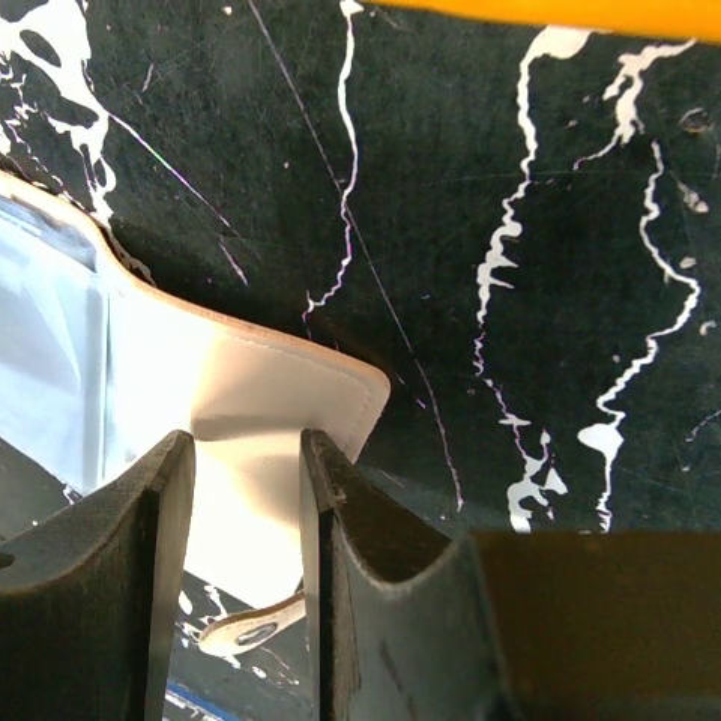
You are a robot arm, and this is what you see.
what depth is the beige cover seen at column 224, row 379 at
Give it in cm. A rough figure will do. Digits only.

14

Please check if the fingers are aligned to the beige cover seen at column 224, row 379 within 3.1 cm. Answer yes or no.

Yes

